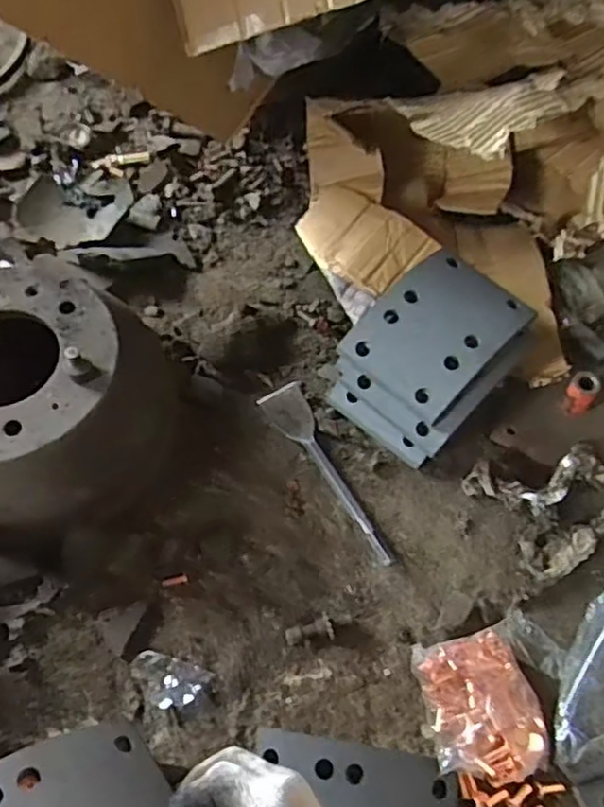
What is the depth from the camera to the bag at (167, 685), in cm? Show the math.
Edge pixels: (130, 671), (210, 695)
True span across the line of sight: about 7.9 cm
Span in the image = sqrt((210 - 130)^2 + (695 - 671)^2) = 84 px
Focal length: about 670 px
Depth = focal length * true span / span in the image = 670 * 7.9 / 84 = 63.0 cm
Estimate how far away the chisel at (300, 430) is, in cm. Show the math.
Edge pixels: (283, 386), (382, 565)
True span across the line of sight: about 21.9 cm
Span in the image = sqrt((382 - 283)^2 + (565 - 386)^2) = 205 px
Depth = focal length * true span / span in the image = 670 * 21.9 / 205 = 71.6 cm
